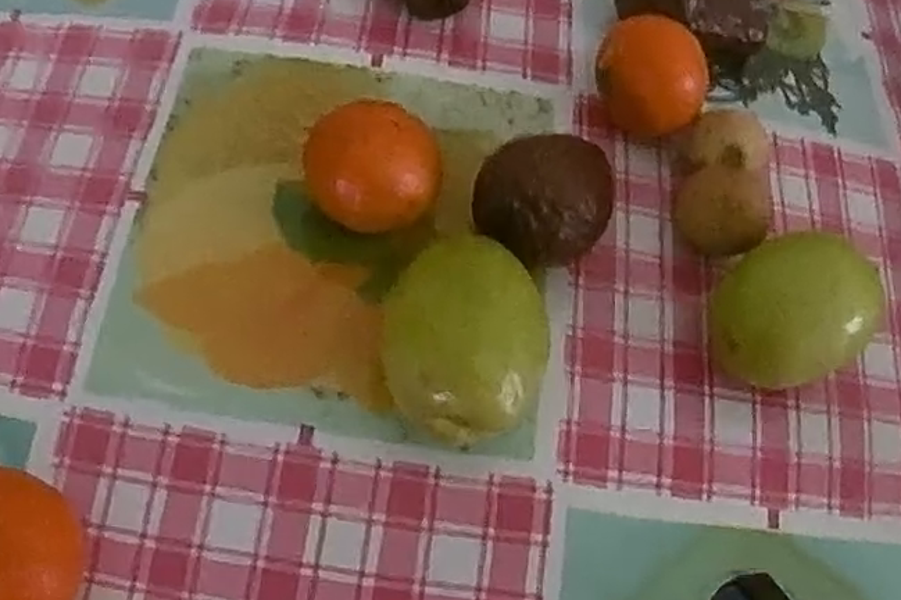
If the image is covered over from the bottom upward, is the orange at <369, 157> hidden before the green fruit at <462, 314>?
A. no
B. yes
-> A.
Suppose a robot labels objects in order along a horizontal pass, and the dark brown oblong fruit at <547, 189> gets an earlier label than the orange at <369, 157>. Did it start at the right or left?
A. right
B. left
-> A.
If the image were mirrored left-to-right, which side would the dark brown oblong fruit at <547, 189> be on relative to the orange at <369, 157>, right or left?
A. left
B. right
-> A.
